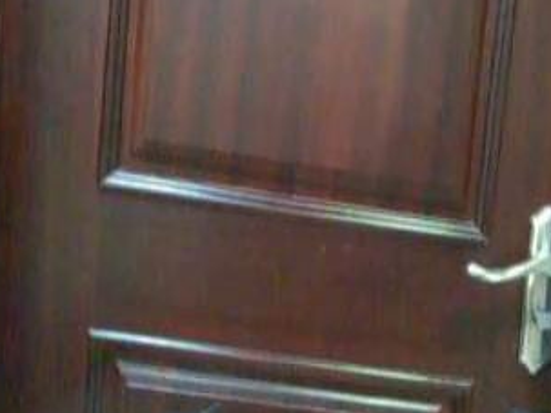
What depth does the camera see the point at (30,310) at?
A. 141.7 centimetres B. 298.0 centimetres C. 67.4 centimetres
C.
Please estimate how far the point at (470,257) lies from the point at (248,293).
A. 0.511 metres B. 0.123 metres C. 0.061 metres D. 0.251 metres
D.
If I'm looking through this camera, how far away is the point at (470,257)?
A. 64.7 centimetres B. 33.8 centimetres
A.
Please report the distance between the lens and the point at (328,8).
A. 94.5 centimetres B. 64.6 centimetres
B.
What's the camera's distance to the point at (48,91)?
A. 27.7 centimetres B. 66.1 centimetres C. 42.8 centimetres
B.
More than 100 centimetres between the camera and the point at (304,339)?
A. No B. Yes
A.
